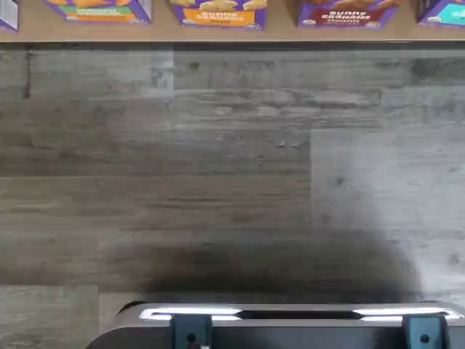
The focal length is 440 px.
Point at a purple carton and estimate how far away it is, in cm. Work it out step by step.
Pixel: (223, 14)
Edges: (175, 14), (265, 14)
Apparent size = 265 - 175 = 90 px
Actual size ≈ 13.8 cm
Distance from the camera = focal length × actual size / apparent size = 440 × 13.8 / 90 = 67.5 cm
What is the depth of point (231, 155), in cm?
79.2
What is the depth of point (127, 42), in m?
0.80
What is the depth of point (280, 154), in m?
0.79
